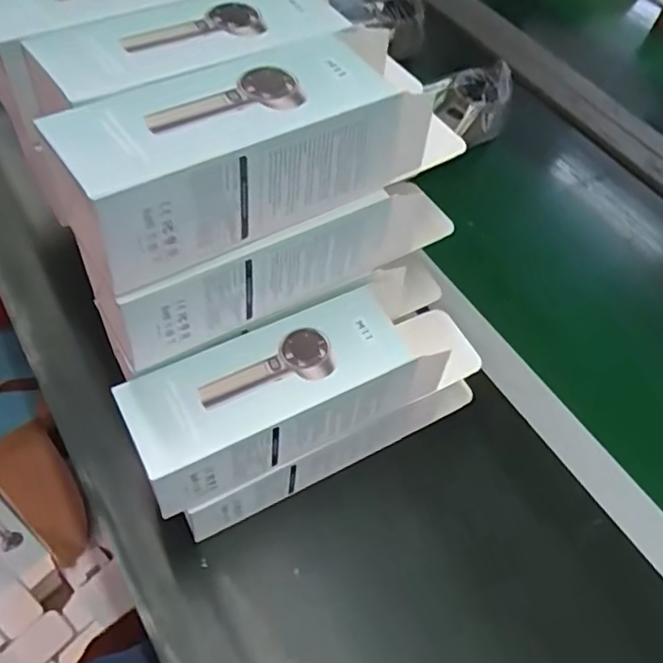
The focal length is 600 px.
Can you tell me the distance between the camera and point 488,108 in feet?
2.045

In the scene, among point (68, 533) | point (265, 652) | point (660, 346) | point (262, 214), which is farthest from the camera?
point (68, 533)

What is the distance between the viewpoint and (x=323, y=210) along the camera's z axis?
32.2 cm

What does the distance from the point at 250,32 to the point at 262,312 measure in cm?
14.7

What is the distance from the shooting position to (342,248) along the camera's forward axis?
0.349 meters

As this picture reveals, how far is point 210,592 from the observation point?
14.90 inches

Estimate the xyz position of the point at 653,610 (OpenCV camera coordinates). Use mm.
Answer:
(203, 177, 382)

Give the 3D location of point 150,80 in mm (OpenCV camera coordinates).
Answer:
(-82, -114, 273)

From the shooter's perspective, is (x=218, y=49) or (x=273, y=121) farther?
(x=218, y=49)

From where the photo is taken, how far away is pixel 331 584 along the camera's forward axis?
389mm

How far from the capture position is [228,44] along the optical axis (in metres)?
0.305

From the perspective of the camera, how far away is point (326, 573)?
39.2 cm

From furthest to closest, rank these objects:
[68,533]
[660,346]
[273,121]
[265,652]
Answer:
[68,533] → [660,346] → [265,652] → [273,121]

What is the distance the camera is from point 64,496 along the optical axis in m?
1.025

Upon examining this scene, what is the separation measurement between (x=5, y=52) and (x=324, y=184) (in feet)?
0.535

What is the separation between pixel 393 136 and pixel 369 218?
0.157 ft

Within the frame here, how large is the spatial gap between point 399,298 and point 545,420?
0.141m

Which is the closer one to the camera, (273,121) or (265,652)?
(273,121)

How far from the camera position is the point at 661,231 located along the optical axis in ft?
2.063

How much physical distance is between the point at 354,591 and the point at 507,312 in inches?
12.43

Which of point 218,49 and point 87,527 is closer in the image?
point 218,49

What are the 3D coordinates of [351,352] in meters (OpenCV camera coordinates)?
(0.012, 0.012, 0.346)
